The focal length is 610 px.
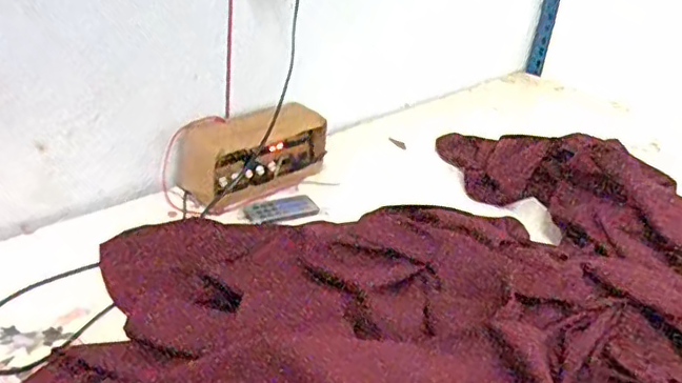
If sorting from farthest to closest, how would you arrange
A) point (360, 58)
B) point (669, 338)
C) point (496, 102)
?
point (496, 102) → point (360, 58) → point (669, 338)

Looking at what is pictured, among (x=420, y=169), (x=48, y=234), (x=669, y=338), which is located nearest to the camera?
(x=669, y=338)

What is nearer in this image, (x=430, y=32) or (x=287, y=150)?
(x=287, y=150)

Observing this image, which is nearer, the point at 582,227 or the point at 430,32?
the point at 582,227

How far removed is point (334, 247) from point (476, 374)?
0.178 metres

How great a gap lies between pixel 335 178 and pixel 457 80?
0.474 m

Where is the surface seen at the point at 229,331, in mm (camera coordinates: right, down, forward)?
(-84, 106, 461)

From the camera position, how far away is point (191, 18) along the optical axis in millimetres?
738

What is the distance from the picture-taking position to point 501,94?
1.181 m

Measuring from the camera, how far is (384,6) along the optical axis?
3.226 feet

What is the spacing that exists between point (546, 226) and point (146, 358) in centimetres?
52.0

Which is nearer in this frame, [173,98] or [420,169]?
[173,98]

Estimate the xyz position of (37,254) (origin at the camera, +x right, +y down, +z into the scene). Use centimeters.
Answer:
(-30.4, 6.3, 61.1)

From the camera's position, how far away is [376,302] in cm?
50.1

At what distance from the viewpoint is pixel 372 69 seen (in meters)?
1.028

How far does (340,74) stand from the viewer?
0.977 m

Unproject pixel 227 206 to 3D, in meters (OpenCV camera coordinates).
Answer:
(-0.134, 0.018, 0.725)

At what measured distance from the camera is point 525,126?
1117 millimetres

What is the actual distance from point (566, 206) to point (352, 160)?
28.0 cm

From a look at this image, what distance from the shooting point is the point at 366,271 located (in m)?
0.534

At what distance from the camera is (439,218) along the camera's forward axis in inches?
22.67

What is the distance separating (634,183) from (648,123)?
478 millimetres

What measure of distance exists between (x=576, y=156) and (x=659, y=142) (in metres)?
0.361
